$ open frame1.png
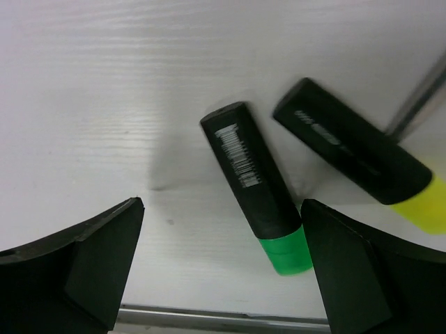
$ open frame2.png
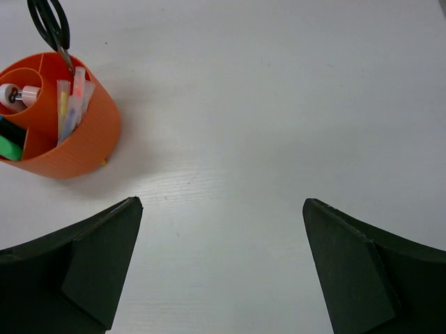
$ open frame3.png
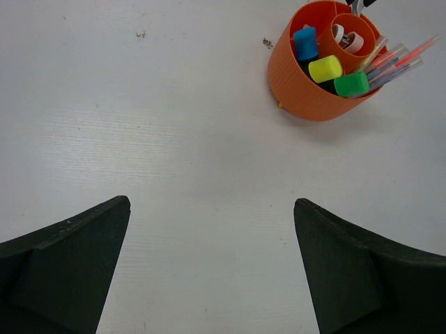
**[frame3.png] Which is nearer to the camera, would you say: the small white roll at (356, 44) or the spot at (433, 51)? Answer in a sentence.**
Of the small white roll at (356, 44) and the spot at (433, 51), the one in front from the camera's view is the small white roll at (356, 44).

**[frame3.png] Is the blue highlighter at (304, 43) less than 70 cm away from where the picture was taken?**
Yes

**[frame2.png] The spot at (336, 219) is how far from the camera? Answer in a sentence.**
Measured from the camera, the spot at (336, 219) is 10.7 cm away.

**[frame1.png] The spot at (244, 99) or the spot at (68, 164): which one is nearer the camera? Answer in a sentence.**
Comparing how far the spot at (244, 99) and the spot at (68, 164) are from the camera, the nearer is the spot at (244, 99).

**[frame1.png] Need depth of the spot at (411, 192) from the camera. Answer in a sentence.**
The spot at (411, 192) has a depth from the camera of 11.9 cm.

